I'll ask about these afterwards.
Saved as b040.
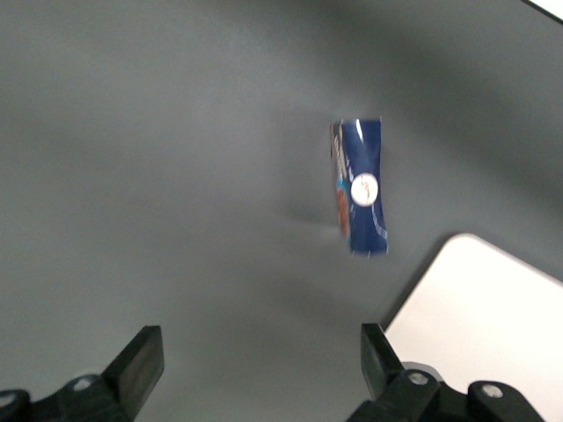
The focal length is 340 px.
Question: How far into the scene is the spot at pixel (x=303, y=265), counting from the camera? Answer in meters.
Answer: Roughly 0.468 m from the viewpoint.

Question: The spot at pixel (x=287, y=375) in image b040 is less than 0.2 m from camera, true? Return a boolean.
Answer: false

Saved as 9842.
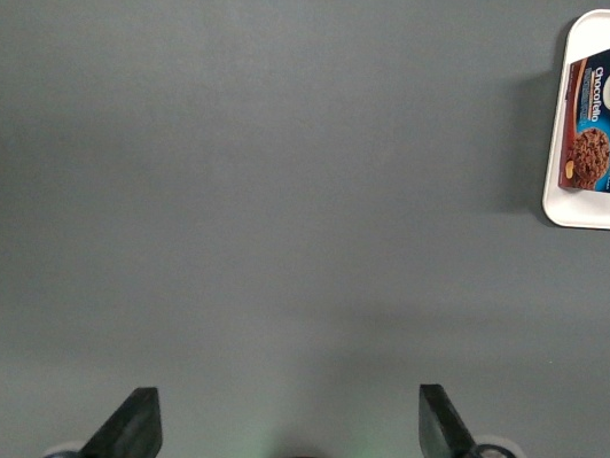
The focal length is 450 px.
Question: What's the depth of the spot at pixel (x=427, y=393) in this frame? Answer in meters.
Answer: The camera is 0.138 m from the spot at pixel (x=427, y=393).

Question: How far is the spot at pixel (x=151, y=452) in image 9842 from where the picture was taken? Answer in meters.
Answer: Roughly 0.140 m from the viewpoint.

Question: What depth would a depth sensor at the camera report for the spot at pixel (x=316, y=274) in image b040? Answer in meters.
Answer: It's 0.471 m away.

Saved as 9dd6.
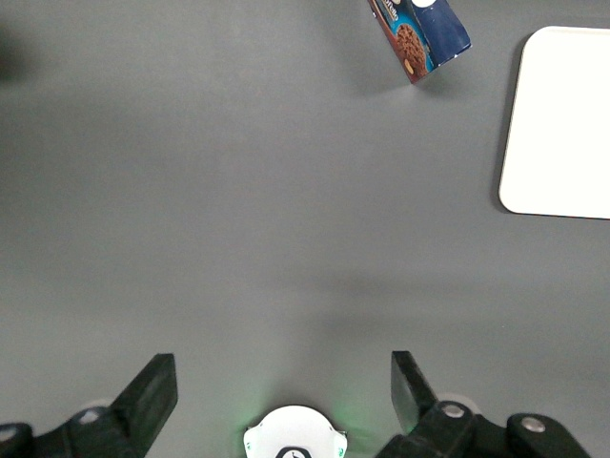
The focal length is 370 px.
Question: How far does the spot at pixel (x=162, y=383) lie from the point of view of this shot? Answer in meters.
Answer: 0.136 m or so.

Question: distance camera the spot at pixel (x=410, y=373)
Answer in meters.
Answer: The camera is 0.128 m from the spot at pixel (x=410, y=373).

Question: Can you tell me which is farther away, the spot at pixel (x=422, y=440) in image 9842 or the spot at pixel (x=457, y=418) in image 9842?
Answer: The spot at pixel (x=422, y=440) in image 9842 is further away.

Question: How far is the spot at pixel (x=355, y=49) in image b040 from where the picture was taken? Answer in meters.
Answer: Its depth is about 0.404 m.

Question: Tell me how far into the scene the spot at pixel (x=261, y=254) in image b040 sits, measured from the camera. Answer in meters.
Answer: Estimated at 0.466 m.

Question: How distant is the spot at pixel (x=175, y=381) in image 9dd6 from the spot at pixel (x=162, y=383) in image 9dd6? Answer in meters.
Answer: About 0.014 m.

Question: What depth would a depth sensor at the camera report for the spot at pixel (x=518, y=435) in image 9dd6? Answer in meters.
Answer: The camera is 0.092 m from the spot at pixel (x=518, y=435) in image 9dd6.

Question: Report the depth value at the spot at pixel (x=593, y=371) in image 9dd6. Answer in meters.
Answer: Close to 0.611 m.

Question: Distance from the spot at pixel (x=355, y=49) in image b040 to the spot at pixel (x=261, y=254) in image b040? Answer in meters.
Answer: Around 0.283 m.

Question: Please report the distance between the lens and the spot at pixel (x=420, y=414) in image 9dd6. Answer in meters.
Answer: Somewhere near 0.112 m.

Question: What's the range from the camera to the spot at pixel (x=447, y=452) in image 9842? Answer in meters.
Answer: Roughly 0.113 m from the viewpoint.

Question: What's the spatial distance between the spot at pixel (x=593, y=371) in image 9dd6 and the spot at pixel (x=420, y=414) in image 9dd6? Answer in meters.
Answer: Around 0.687 m.

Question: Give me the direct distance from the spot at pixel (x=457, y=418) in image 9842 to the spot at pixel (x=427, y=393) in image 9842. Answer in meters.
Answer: 0.019 m

